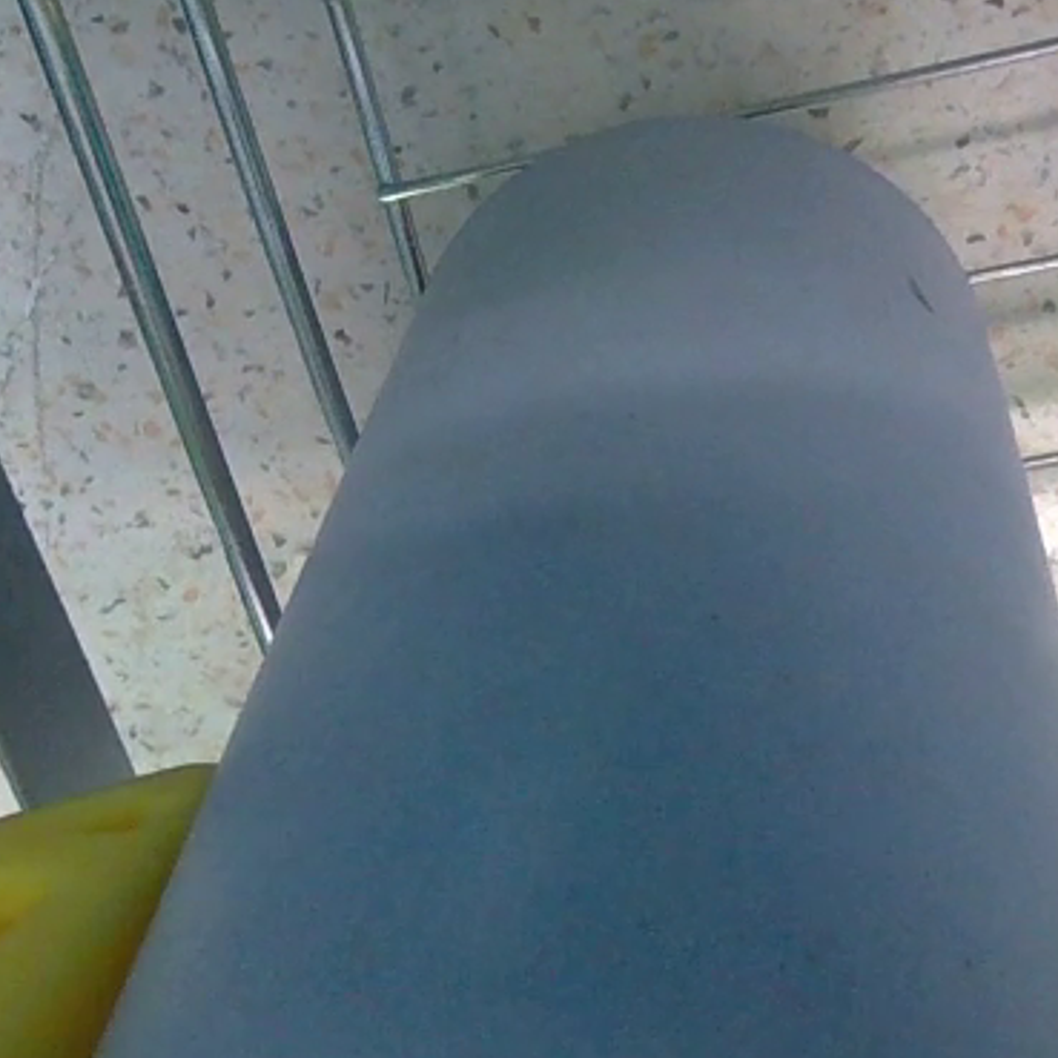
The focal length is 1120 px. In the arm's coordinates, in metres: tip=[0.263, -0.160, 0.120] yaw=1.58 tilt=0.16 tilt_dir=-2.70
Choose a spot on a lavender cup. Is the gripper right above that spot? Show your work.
Lavender cup: pixel (649, 680)
Where the gripper would land: (683, 411)
Offset right in the image ≈ 0.002 m
Offset up in the image ≈ 0.026 m, ignoring height (the point only appears below the landing spot because of the viewpoint)
Image right, in the arm's axes = (cos(yaw), sin(yaw)) = (cos(1.58), sin(1.58)) = (-0.009, 1.000)
Image up, in the arm's axes = (-sin(yaw), cos(yaw)) = (-1.000, -0.009)
Move = offset right × image right + offset up × image up = 0.002 × (-0.009, 1.000) + 0.026 × (-1.000, -0.009) = (-0.026, 0.002) m
Goal = tip + move = (0.263, -0.160) + (-0.026, 0.002) = (0.237, -0.158) m
Distance to move = √((-0.026)² + 0.002²) = 0.026 m
Lined up (within 0.02 m)? 0.026 ≥ 0.02, so no
